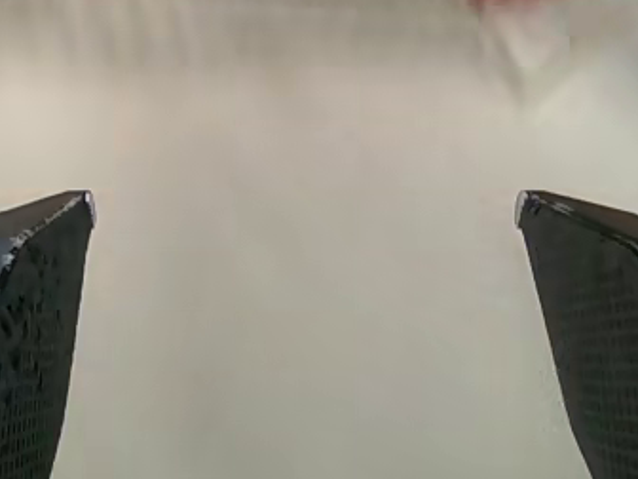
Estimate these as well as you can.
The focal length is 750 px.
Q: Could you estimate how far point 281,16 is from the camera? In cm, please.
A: It's 24.0 centimeters away.
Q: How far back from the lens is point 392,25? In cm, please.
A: 26.4 centimeters or so.
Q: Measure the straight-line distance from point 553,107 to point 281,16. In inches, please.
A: 4.4 inches
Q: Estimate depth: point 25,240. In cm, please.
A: I'd estimate 7.2 centimeters.
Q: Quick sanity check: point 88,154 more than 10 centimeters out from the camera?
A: yes
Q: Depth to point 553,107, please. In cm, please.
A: Maybe 28.7 centimeters.
